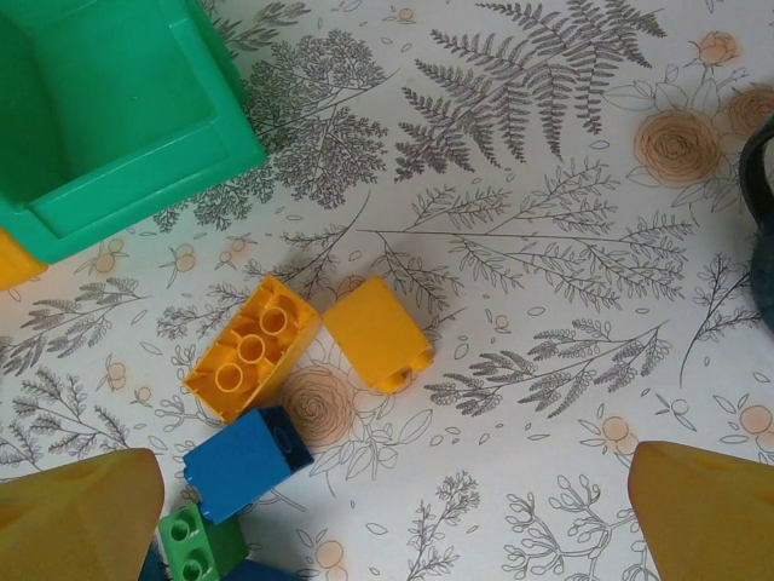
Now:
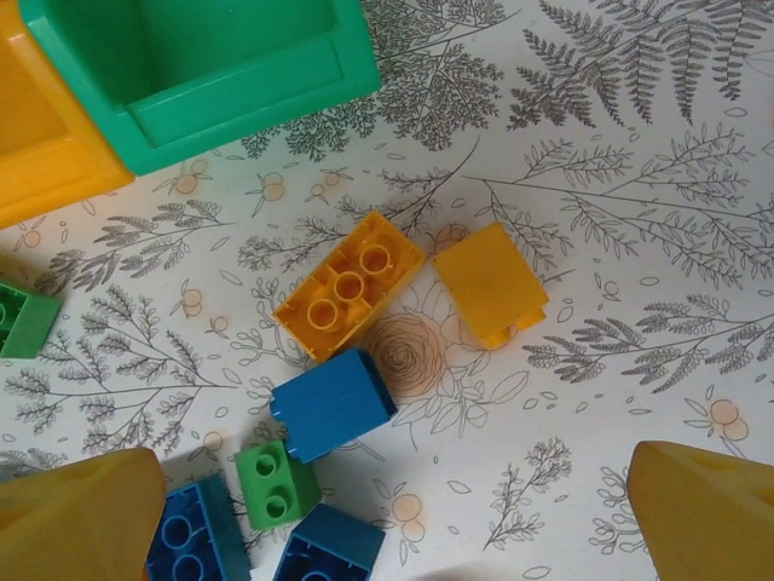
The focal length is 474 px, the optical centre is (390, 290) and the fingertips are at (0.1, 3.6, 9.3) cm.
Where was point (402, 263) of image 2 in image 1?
[300, 321]
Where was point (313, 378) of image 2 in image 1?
[220, 440]
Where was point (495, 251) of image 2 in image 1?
[376, 302]
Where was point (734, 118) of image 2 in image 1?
[599, 150]
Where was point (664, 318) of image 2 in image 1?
[553, 345]
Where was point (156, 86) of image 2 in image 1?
[65, 178]
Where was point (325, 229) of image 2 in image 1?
[235, 293]
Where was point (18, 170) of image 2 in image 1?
out of view
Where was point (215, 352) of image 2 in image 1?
[141, 422]
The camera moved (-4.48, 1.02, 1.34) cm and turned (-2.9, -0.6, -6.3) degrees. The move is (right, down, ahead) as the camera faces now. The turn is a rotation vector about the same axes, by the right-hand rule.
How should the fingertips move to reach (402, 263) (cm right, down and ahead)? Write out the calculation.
In image 1: (300, 321)
Lens distortion: small
Corrected for the turn = (300, 321) rotated by (2.9, 0.6, 6.3) degrees = (304, 287)
Disparity in x = 304 − 402 = -98 px
Pixels from centre = 304 − 390 = -86 px
Depth = (focal length × move right − pixels from centre × move ahead) / disparity = (474 × (-4.48) − (-86) × 1.34) / (-98) = (-2123.52 − (-115.24)) / (-98) = -2008.28 / (-98) = 20.5 cm
Right of the camera = (x − centre x) × depth / focal length = (402 − 390) × 20.5 / 474 = 0.5 cm
Down from the camera = (y − centre y) × depth / focal length = (263 − 290) × 20.5 / 474 = -1.2 cm
From the fingertips = (right, down, depth) − fingertips = (0.5, -1.2, 20.5) − (0.1, 3.6, 9.3) = (0.4, -4.8, 11.2) cm
Between the fingers? no
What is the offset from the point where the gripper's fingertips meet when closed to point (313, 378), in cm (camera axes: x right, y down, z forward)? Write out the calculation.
In image 1: (220, 440)
Lens distortion: small
Corrected for the turn = (220, 440) rotated by (2.9, 0.6, 6.3) degrees = (214, 395)
Disparity in x = 214 − 313 = -99 px
Pixels from centre = 214 − 390 = -176 px
Depth = (focal length × move right − pixels from centre × move ahead) / disparity = (474 × (-4.48) − (-176) × 1.34) / (-99) = (-2123.52 − (-235.84)) / (-99) = -1887.68 / (-99) = 19.1 cm
Right of the camera = (x − centre x) × depth / focal length = (313 − 390) × 19.1 / 474 = -3.1 cm
Down from the camera = (y − centre y) × depth / focal length = (378 − 290) × 19.1 / 474 = 3.5 cm
From the fingertips = (right, down, depth) − fingertips = (-3.1, 3.5, 19.1) − (0.1, 3.6, 9.3) = (-3.2, -0.1, 9.8) cm
Between the fingers? no
